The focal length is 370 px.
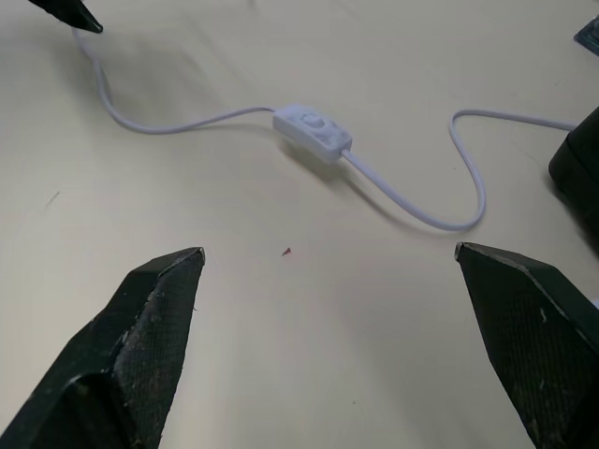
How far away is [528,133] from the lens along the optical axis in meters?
0.329

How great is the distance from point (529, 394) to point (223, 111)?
0.929 feet

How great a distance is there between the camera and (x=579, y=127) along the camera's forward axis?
266mm

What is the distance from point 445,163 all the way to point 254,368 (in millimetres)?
213

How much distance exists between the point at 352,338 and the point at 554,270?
127 mm

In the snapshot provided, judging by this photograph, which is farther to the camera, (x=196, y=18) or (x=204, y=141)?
(x=196, y=18)

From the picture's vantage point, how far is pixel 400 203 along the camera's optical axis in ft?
0.828

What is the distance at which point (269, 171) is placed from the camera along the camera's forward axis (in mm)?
265

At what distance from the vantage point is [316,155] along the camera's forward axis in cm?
25.6

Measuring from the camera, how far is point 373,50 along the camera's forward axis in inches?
15.62

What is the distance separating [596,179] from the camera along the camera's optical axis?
24.9 cm

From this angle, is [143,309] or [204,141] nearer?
[143,309]

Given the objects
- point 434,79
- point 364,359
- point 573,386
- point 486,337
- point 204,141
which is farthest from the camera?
point 434,79

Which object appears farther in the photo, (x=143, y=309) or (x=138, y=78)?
(x=138, y=78)

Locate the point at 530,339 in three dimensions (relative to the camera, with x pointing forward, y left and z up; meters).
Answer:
(0.070, -0.045, -0.022)

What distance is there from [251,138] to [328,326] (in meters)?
0.160

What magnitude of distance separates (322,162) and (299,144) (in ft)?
0.081

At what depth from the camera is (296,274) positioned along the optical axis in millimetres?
213

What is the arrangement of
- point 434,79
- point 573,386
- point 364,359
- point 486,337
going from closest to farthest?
point 573,386 < point 486,337 < point 364,359 < point 434,79

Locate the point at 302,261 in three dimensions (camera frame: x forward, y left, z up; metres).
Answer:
(0.220, -0.005, -0.022)

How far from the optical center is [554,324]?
64 millimetres

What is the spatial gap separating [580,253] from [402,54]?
26.4 centimetres

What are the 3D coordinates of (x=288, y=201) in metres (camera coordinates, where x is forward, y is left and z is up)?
(0.250, 0.004, 0.015)
